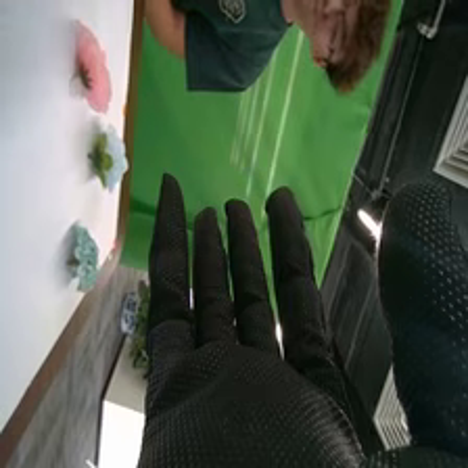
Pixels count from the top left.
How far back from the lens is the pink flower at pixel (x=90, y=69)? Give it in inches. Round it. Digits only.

9

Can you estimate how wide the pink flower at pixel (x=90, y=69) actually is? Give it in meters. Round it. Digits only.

0.03

